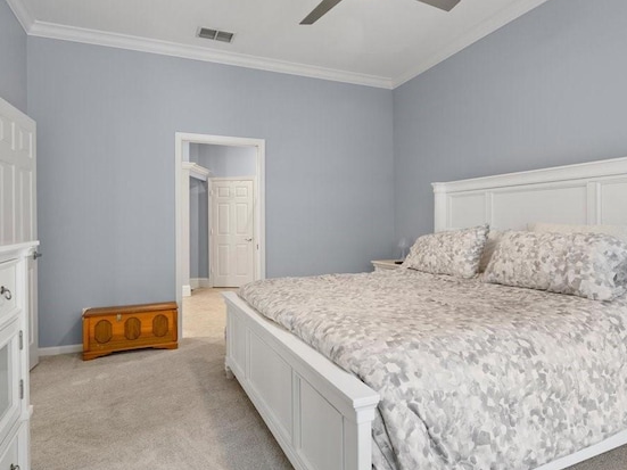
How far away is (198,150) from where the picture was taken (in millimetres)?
7259

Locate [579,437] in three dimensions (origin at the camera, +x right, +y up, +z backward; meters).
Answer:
(1.00, -0.76, -1.48)

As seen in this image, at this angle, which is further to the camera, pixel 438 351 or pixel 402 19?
pixel 402 19

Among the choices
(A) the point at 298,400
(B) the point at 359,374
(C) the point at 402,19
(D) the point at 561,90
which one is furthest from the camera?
(C) the point at 402,19

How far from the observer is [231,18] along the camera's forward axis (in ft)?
11.1

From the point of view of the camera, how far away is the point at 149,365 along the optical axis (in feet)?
10.7

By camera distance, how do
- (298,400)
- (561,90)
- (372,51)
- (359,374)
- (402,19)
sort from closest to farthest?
(359,374)
(298,400)
(561,90)
(402,19)
(372,51)

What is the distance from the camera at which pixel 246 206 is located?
284 inches

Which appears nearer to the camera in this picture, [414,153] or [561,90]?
[561,90]

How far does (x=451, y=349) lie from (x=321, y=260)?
10.7 ft

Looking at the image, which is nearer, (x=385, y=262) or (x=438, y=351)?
(x=438, y=351)

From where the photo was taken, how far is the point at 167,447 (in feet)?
6.79

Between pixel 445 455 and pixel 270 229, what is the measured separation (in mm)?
3336

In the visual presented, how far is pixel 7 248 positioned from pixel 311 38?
3221 mm

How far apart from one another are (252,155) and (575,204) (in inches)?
213

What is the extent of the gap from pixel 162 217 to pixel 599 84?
374cm

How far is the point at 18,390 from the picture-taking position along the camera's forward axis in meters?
1.55

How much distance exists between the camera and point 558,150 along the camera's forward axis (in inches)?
113

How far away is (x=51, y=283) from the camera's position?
3.62 metres

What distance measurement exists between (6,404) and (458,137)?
3.78 metres

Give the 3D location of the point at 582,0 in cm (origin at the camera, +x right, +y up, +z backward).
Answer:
(185, 162, -266)

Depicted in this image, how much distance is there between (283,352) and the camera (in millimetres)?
1764

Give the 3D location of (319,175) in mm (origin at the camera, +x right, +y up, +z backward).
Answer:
(68, 679, -4557)
